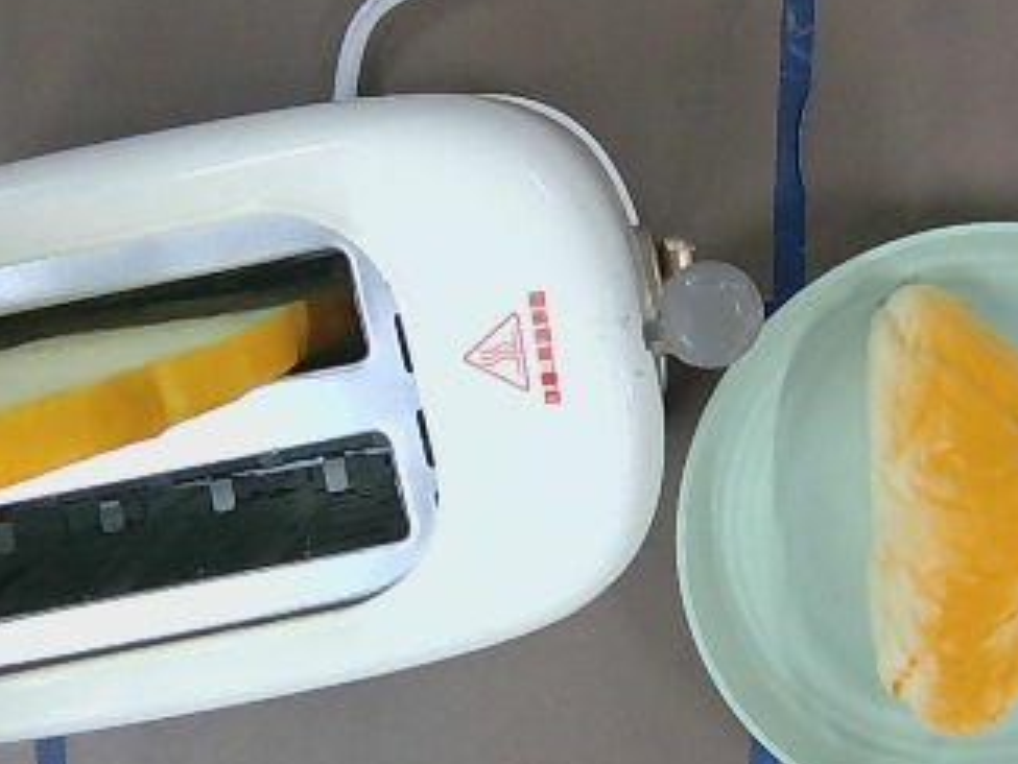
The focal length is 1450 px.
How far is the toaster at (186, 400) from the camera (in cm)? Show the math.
Real size ~ 12.7 cm
Edge pixels: (134, 137), (246, 699)
Size in pixels = sqrt((246 - 134)**2 + (699 - 137)**2) = 573 px
Depth = focal length * real size / size in pixels = 1450 * 12.7 / 573 = 32.1 cm
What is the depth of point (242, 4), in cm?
45.5
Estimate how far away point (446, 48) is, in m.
0.456
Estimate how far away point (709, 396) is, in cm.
47.4
